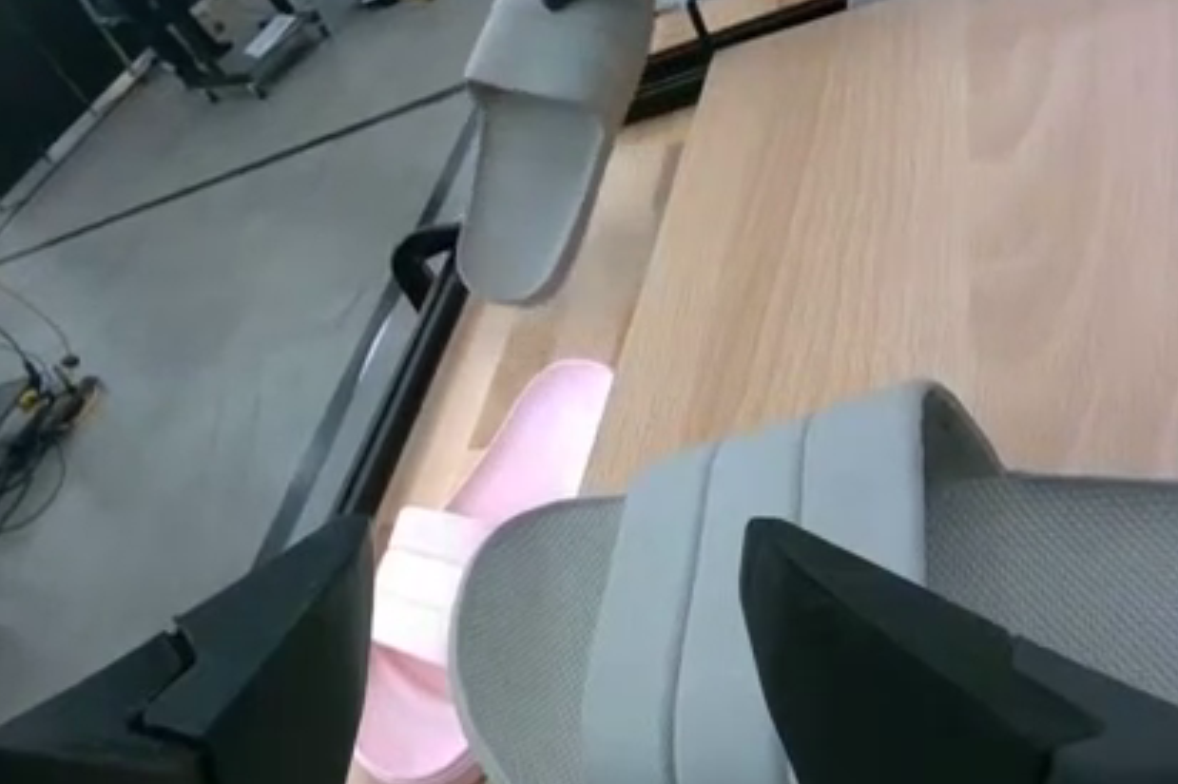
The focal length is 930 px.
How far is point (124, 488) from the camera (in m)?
2.616
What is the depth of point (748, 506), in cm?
20.3
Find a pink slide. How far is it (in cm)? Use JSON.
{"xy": [415, 756], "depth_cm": 41.9}
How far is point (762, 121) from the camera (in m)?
0.406
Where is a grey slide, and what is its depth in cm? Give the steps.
Position in the image: (560, 58)
Edge pixels: (468, 86), (613, 139)
Apparent size = √((613 − 468)² + (139 − 86)²) = 154 px
True size ≈ 10.1 cm
Depth = focal length × true size / apparent size = 930 × 10.1 / 154 = 61.0 cm
